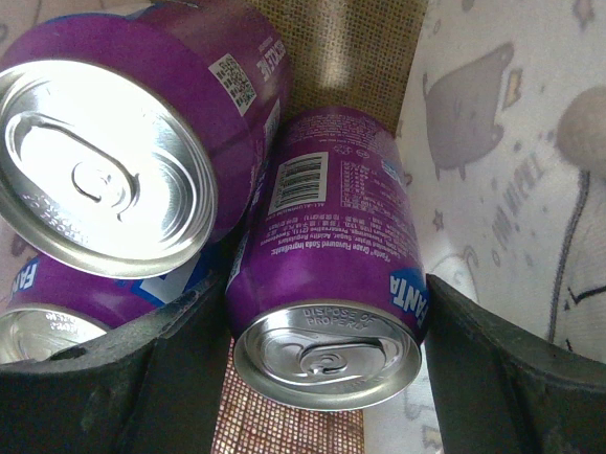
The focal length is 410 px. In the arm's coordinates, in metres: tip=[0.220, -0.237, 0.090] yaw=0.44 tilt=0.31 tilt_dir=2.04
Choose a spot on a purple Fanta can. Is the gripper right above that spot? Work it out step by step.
Purple Fanta can: at (61, 308)
Going straight down, the gripper lands at: (337, 279)
Error right in the image ≈ -0.076 m
Error up in the image ≈ 0.018 m (as if seen from straight overhead; perspective puts the point's pixel below the landing spot)
Image right, in the arm's axes = (cos(yaw), sin(yaw)) = (cos(0.44), sin(0.44)) = (0.905, 0.426)
Image up, in the arm's axes = (-sin(yaw), cos(yaw)) = (-0.426, 0.905)
Move = error right * image right + error up * image up = -0.076 * (0.905, 0.426) + 0.018 * (-0.426, 0.905) = (-0.076, -0.016) m
Target = tip + move = (0.220, -0.237) + (-0.076, -0.016) = (0.144, -0.253) m
Length of the move = sqrt((-0.076)^2 + (-0.016)^2) = 0.078 m
Lined up (within 0.02 m)? 0.078 >= 0.02, so no
